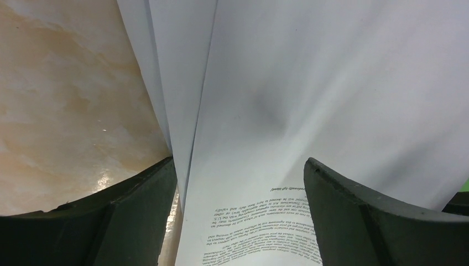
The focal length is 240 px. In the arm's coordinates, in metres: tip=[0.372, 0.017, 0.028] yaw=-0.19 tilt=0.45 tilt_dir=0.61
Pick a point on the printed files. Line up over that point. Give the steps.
Printed files: at (309, 100)
Going straight down, the gripper lands at: (231, 151)
Gap right in the picture ~ 0.053 m
Gap up in the picture ~ 0.032 m
Picture right, in the arm's axes = (cos(yaw), sin(yaw)) = (cos(-0.19), sin(-0.19)) = (0.982, -0.189)
Picture up, in the arm's axes = (-sin(yaw), cos(yaw)) = (0.189, 0.982)
Move = gap right * picture right + gap up * picture up = 0.053 * (0.982, -0.189) + 0.032 * (0.189, 0.982) = (0.058, 0.021) m
New position = tip + move = (0.372, 0.017) + (0.058, 0.021) = (0.430, 0.038) m
Distance to move = sqrt(0.058**2 + 0.021**2) = 0.062 m
Already lined up (within 0.02 m)? 0.062 >= 0.02, so no
